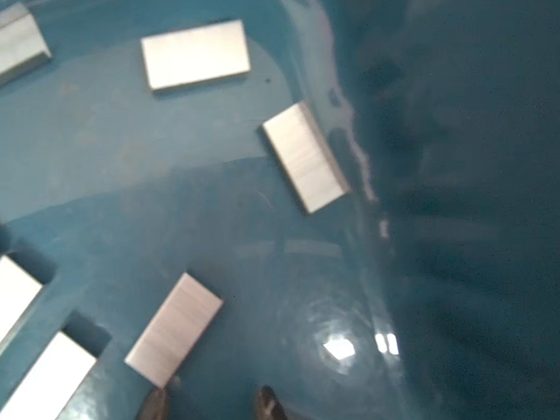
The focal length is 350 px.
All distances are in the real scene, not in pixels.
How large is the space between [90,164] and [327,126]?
0.213ft

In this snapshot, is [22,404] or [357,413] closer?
[22,404]

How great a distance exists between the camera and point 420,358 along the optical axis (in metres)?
0.104

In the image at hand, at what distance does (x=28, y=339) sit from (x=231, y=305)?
5.6 centimetres

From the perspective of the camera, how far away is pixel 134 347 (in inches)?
3.51

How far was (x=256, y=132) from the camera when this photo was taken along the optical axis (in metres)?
0.096

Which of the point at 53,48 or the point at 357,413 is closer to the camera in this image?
the point at 53,48

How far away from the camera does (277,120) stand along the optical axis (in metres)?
0.096

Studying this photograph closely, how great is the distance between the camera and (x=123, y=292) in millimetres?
90

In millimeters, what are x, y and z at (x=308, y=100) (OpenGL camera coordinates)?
(7, 28, -99)

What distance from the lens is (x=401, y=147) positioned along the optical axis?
0.305ft

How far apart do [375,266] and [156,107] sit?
0.236 feet

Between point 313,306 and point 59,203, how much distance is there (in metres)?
0.074

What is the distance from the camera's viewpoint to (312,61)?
0.323 feet

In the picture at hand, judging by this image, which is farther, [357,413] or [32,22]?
[357,413]

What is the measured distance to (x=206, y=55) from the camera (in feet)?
0.293

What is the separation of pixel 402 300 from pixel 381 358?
17 mm

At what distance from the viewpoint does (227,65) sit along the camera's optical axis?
0.091 metres

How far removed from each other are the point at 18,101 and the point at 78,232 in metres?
0.037

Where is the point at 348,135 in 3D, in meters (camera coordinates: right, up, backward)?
(0.017, 0.019, -0.100)

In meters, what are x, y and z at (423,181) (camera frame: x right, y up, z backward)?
(0.032, 0.006, -0.091)
